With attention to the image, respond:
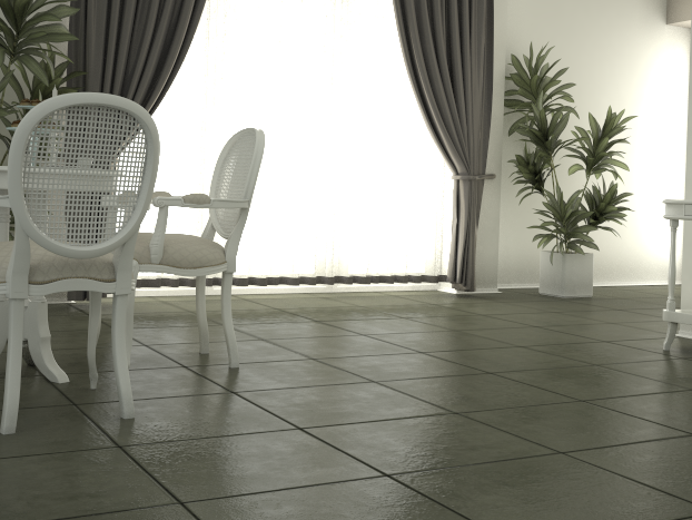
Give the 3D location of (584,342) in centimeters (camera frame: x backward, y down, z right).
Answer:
(-538, 45, 132)

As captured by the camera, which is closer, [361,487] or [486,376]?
[361,487]

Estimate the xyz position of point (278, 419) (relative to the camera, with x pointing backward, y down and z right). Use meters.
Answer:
(-3.40, 0.54, -0.23)

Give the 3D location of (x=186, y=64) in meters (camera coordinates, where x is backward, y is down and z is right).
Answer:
(-6.65, -1.33, -1.08)

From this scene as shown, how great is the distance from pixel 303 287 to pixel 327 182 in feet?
2.79

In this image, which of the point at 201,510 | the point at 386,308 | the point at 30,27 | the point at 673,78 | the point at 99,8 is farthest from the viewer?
the point at 673,78

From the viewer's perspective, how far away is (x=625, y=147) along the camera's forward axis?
9.01 m

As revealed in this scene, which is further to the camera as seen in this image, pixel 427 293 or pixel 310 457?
pixel 427 293

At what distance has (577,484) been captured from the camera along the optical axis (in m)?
2.70

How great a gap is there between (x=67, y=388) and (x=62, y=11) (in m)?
2.73

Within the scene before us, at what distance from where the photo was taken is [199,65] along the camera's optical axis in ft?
23.1

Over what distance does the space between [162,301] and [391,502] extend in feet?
14.7

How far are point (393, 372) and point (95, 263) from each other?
1.54 m

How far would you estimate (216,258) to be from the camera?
425cm

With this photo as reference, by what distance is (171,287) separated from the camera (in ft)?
23.3

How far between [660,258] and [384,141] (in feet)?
11.3

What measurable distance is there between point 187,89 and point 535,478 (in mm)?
4570

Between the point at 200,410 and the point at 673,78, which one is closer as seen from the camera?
the point at 200,410

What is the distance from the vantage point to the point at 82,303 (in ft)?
21.4

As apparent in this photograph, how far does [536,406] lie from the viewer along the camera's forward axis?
3.69m

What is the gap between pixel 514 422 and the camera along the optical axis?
3430mm

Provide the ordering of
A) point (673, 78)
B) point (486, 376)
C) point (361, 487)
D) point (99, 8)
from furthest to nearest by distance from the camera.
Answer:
1. point (673, 78)
2. point (99, 8)
3. point (486, 376)
4. point (361, 487)

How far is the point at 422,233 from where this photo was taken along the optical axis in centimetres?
758
